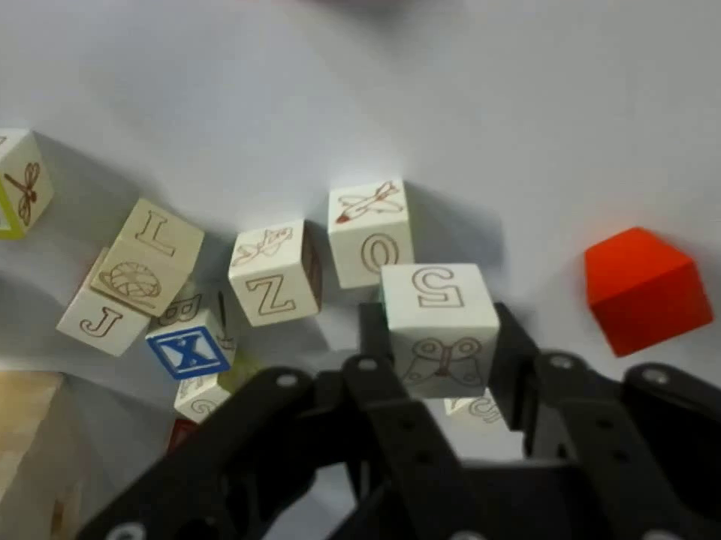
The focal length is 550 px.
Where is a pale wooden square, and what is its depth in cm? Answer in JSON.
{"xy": [440, 295], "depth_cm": 16.1}
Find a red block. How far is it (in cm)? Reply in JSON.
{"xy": [649, 292], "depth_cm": 21.6}
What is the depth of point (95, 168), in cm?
22.4
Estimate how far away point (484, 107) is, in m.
0.207
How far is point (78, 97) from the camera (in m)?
0.205
